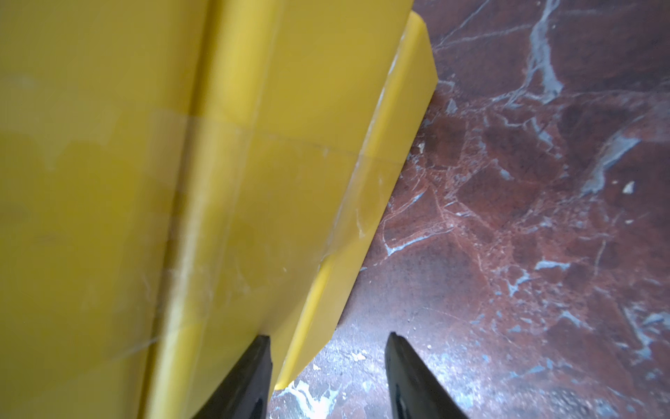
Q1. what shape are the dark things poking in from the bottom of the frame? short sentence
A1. They are narrow and taper toward blunt tips.

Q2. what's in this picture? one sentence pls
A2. A close-up of a large glossy yellow object with a ridged edge on a reddish-brown marbled surface, with two dark fingertips at the bottom.

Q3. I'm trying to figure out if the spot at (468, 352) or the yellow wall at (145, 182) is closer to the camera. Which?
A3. The yellow wall at (145, 182)

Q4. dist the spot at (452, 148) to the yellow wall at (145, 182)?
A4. 16.7 cm

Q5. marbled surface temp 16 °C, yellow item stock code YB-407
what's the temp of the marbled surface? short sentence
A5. The marbled surface is at 16 °C.

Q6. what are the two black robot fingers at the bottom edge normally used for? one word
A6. Gripping

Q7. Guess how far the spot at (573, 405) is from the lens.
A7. 13.3 cm

